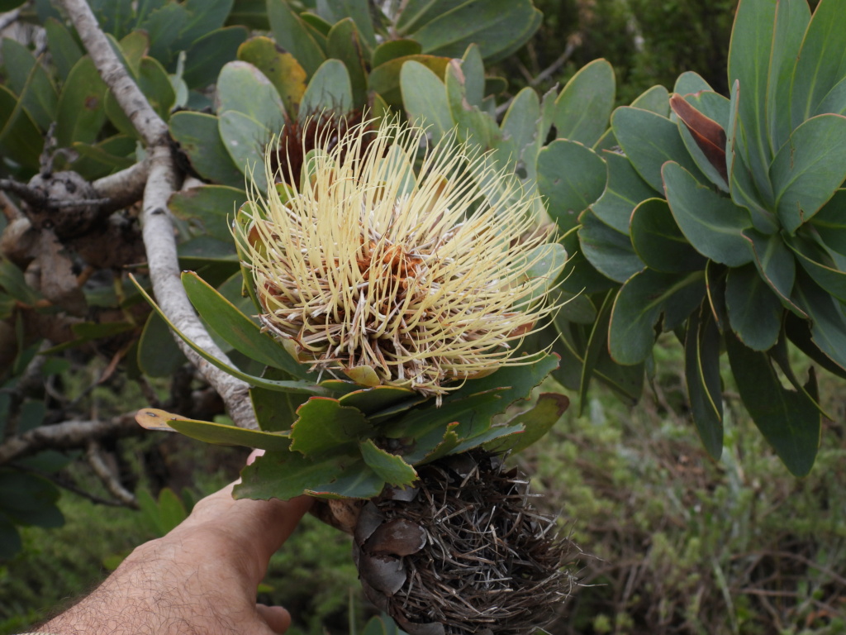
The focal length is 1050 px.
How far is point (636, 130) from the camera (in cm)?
58.8
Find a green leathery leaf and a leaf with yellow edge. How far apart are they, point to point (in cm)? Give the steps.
Green leathery leaf: pixel (231, 368), depth ≈ 48.0 cm
Leaf with yellow edge: pixel (211, 430), depth ≈ 46.8 cm
Offset across the image ≈ 2.8 cm
Depth offset = 48.0 - 46.8 = 1.2 cm
Distance = √(offset across the image² + depth offset²) = √(2.8² + 1.2²) = 3.0 cm
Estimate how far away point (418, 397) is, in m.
0.508
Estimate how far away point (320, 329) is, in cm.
51.1
